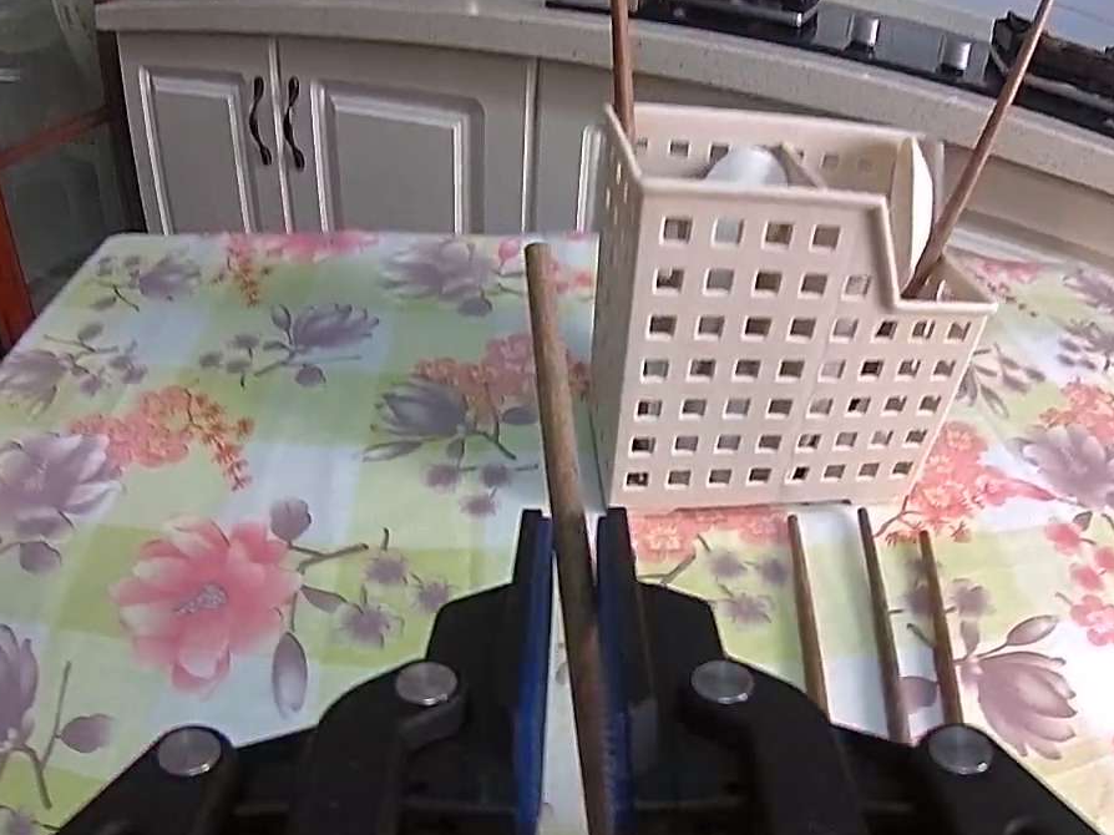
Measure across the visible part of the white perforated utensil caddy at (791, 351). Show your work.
Actual size ≈ 16.2 cm
Endpoints: (784, 504), (804, 118)
Apparent size = sqrt((804 - 784)^2 + (504 - 118)^2) = 387 px
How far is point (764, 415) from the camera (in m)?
0.28
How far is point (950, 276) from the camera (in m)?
0.29
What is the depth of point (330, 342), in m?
0.40
